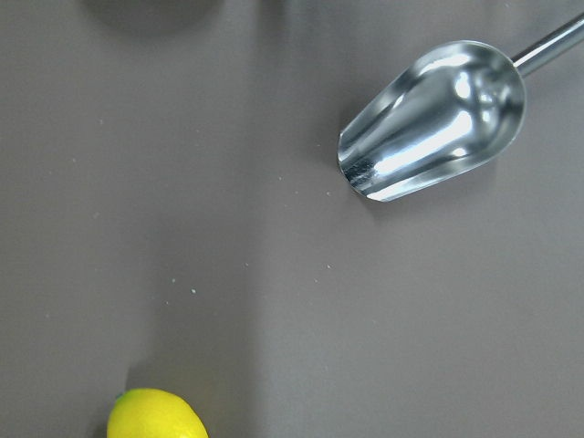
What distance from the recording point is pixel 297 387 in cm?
36.4

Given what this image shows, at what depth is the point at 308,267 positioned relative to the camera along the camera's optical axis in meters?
0.36

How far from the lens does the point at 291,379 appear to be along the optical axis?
0.36 meters

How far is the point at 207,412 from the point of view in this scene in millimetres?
365

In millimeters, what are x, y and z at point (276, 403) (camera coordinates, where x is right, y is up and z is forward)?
(-15, -161, 365)

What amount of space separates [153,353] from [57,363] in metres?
0.09

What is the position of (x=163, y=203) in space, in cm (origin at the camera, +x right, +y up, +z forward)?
(-11.2, 1.3, 36.7)

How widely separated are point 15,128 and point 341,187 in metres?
0.29

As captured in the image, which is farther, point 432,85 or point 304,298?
point 304,298

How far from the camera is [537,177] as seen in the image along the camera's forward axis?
1.190ft

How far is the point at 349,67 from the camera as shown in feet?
1.20

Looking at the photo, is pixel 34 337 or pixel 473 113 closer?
pixel 473 113

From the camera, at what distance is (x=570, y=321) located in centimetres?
36.1

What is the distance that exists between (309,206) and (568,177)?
22.4 cm

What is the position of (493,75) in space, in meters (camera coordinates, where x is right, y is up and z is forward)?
(0.155, 0.110, 0.326)

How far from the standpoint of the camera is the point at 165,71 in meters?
0.37

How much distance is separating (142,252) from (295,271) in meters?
0.13

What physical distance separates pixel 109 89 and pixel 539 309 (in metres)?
0.42

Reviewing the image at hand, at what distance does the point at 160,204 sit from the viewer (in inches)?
14.44

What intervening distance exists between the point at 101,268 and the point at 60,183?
0.08 meters
